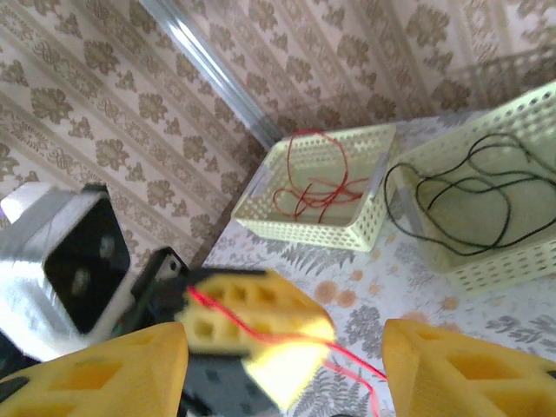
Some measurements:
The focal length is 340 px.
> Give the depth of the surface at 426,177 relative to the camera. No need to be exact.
About 50 centimetres
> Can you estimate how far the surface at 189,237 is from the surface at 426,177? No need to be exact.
About 57 centimetres
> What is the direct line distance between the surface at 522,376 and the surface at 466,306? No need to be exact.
About 39 centimetres
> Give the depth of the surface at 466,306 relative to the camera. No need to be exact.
About 40 centimetres
